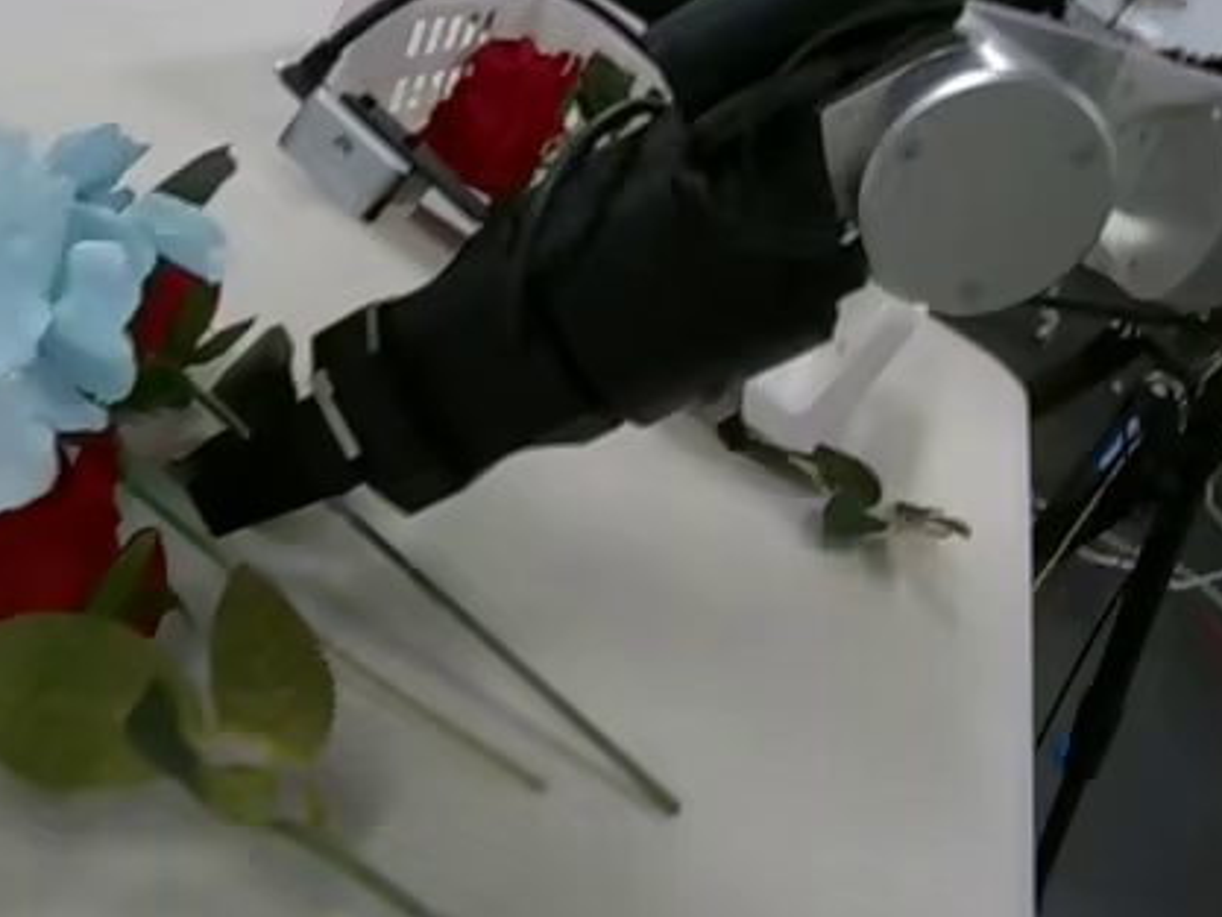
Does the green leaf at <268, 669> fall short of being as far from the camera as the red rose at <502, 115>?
yes
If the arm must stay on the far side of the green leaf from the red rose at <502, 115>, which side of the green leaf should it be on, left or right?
left
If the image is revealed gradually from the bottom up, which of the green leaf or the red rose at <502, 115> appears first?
the green leaf
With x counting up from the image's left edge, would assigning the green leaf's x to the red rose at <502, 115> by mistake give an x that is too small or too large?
too small
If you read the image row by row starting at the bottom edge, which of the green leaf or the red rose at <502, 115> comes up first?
the green leaf
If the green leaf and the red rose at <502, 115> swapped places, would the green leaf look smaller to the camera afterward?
yes
